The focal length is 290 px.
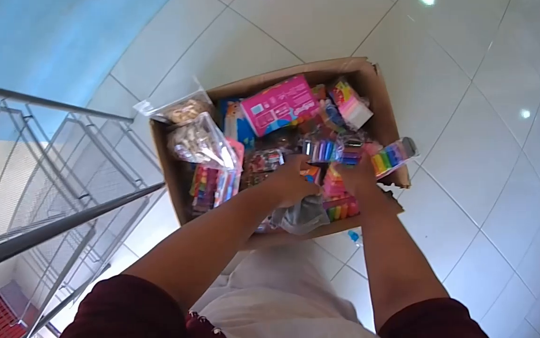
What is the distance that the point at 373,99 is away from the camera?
66.8cm

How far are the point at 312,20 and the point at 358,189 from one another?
1.869ft

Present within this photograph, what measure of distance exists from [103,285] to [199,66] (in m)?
0.683

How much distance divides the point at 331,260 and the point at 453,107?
65.8cm

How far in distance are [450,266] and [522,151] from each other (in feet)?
1.919

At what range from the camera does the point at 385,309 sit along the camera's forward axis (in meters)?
0.347

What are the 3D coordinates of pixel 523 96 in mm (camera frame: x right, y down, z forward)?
(1083, -300, 858)

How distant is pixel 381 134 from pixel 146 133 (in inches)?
25.56

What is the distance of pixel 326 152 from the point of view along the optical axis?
676mm

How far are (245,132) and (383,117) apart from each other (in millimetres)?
339

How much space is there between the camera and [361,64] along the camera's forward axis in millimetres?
643

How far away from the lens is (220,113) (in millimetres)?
700

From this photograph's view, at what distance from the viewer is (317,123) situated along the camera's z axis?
67.8 centimetres

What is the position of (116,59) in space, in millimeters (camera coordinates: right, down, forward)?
(-489, -338, 774)

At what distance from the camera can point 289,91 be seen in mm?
653

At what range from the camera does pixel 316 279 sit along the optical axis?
0.603 m

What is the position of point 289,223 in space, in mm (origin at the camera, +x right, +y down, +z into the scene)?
(34, 96, 507)

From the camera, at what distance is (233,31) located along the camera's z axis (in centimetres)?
79.3
